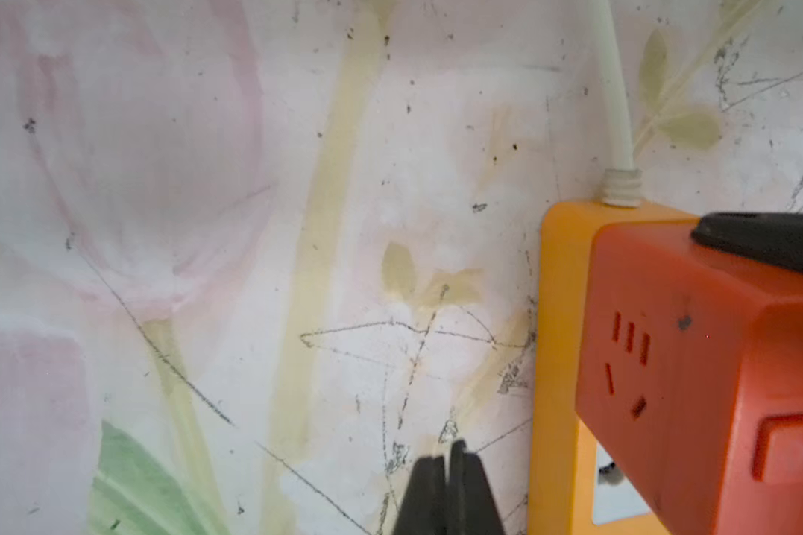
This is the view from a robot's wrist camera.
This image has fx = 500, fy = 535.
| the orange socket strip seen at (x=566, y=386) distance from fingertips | 8.4 cm |
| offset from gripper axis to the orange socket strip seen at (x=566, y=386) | 4.1 cm to the right, 4.0 cm down |
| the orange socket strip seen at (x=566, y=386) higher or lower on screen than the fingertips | higher |
